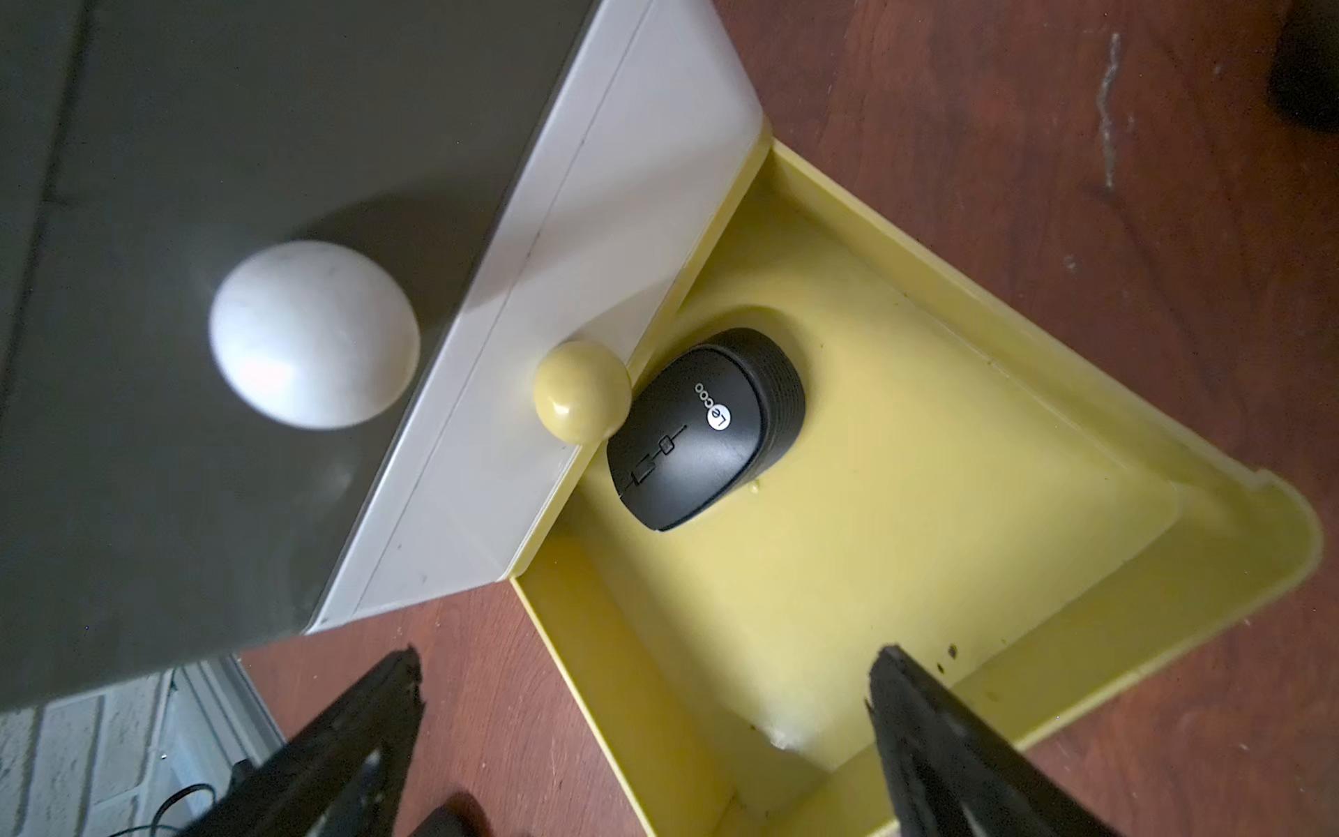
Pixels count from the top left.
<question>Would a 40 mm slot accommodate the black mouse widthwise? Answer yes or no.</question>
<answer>No</answer>
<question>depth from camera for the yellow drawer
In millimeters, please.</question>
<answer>169</answer>
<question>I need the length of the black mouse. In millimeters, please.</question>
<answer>94</answer>
